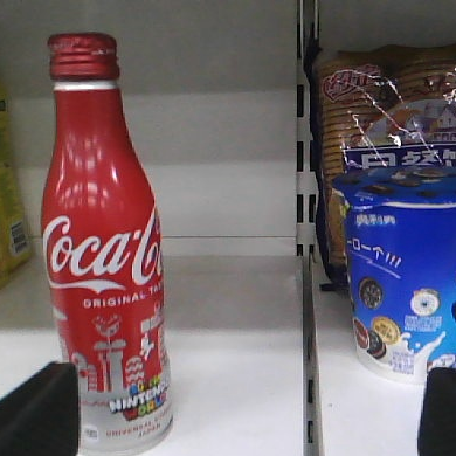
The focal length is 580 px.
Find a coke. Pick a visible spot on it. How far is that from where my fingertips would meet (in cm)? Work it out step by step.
Where the fingertips would meet: pixel (257, 406), depth ≈ 12.0 cm
Coke: pixel (98, 221), depth ≈ 24.0 cm
Forward = object depth - fingertip depth = 24.0 - 12.0 = 12.0 cm
Right of the fingertips ≈ -6.6 cm
Down from the fingertips ≈ -4.7 cm
Total distance = √(forward² + right² + down²) = √(12.0² + (-6.6)² + (-4.7)²) = 14.5 cm
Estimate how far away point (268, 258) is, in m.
0.559
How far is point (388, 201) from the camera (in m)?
0.290
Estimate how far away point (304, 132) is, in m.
0.534
